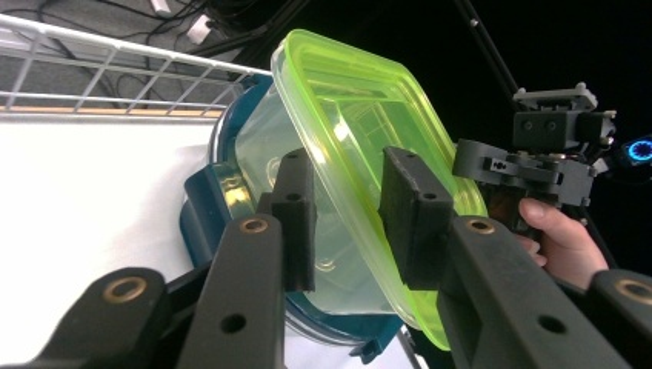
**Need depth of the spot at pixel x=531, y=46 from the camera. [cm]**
112.2 centimetres

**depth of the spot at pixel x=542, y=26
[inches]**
43.1 inches

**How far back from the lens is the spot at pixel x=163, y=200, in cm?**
17.6 centimetres

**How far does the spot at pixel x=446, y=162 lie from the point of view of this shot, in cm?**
22.3 centimetres

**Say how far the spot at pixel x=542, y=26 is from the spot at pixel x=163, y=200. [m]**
1.330 metres

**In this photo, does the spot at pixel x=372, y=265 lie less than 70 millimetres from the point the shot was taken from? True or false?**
false

